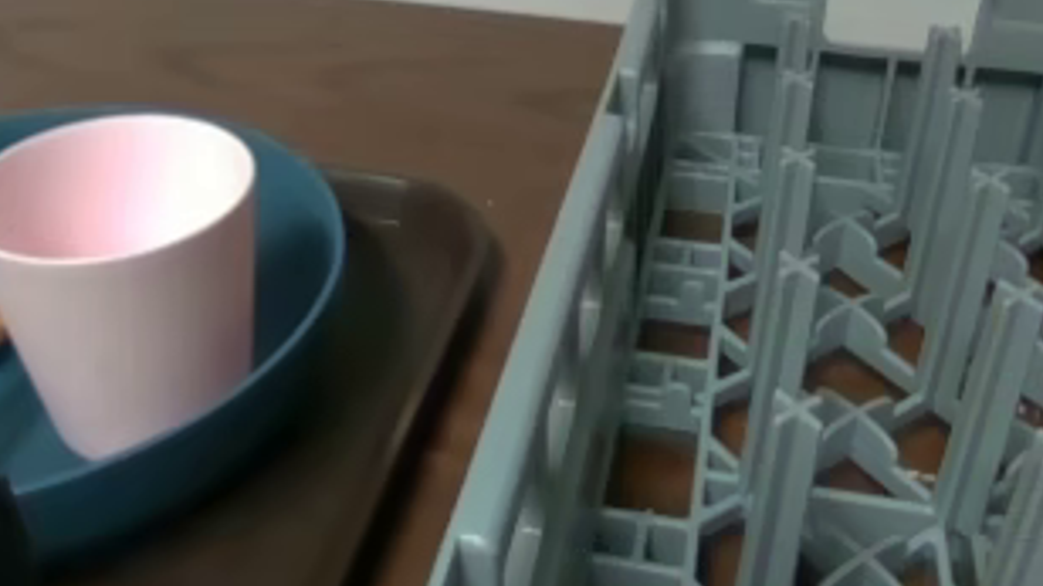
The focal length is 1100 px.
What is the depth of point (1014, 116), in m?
0.455
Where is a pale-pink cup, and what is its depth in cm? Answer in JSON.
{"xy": [110, 208], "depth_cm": 32.4}
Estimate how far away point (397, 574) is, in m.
0.300
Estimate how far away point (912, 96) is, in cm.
46.8
